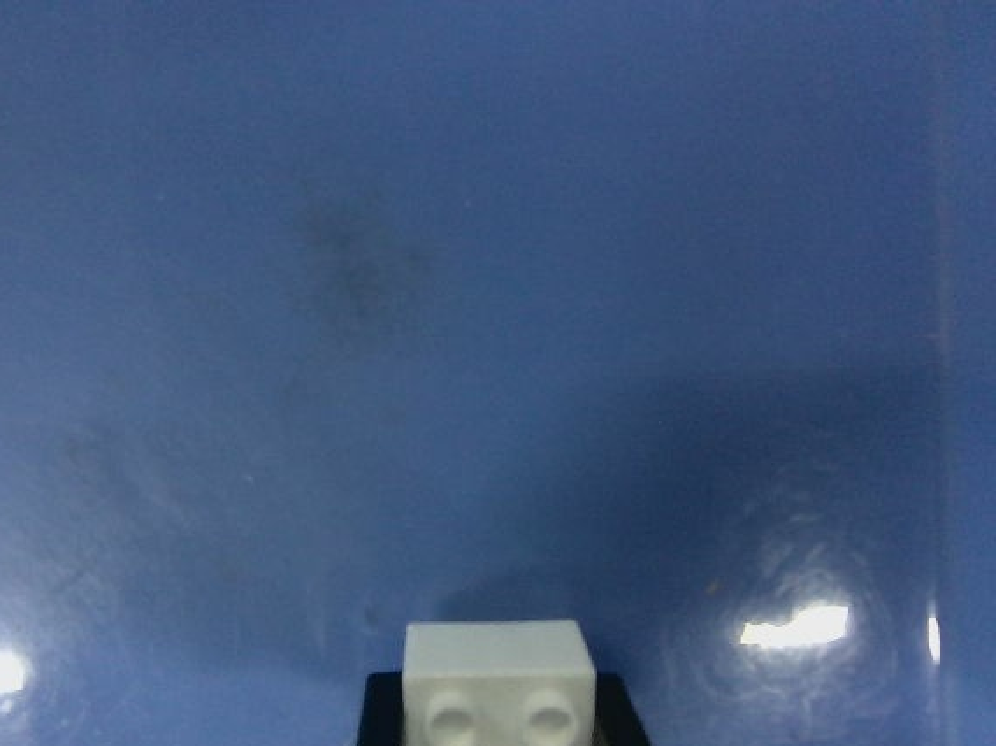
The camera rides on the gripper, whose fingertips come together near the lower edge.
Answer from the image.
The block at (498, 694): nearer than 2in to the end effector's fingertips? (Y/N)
Y
